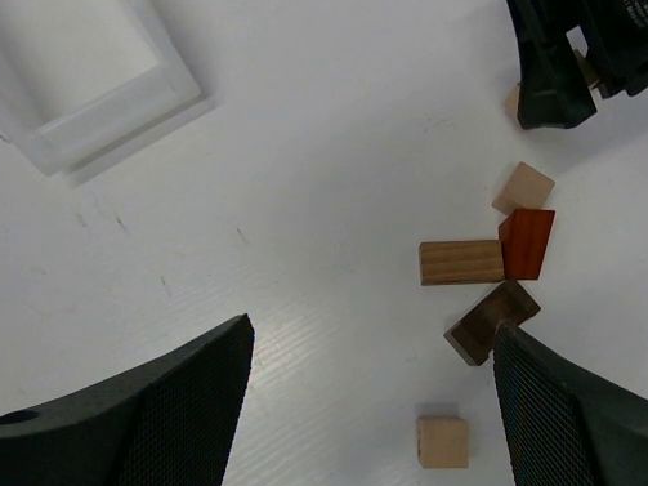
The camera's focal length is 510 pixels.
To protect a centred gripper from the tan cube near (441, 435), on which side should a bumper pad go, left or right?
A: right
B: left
A
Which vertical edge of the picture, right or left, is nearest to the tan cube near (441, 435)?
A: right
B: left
A
